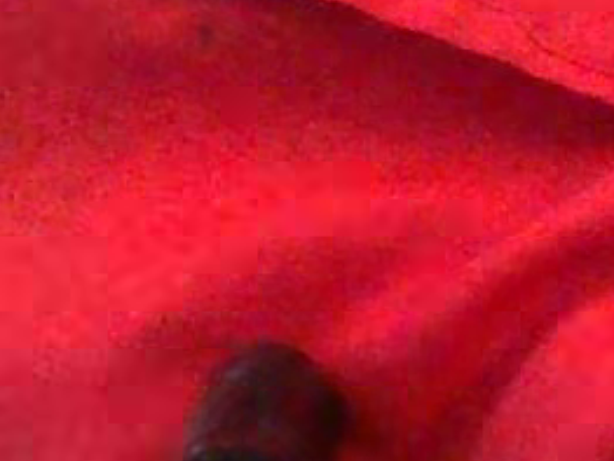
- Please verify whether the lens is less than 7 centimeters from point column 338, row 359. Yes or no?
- no
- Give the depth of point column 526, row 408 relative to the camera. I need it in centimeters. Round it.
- around 8 centimeters
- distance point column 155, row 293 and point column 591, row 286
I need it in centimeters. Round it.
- around 5 centimeters
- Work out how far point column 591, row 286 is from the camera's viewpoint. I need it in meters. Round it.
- around 0.08 meters
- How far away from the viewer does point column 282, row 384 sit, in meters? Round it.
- around 0.09 meters
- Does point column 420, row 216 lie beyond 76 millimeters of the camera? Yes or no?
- yes
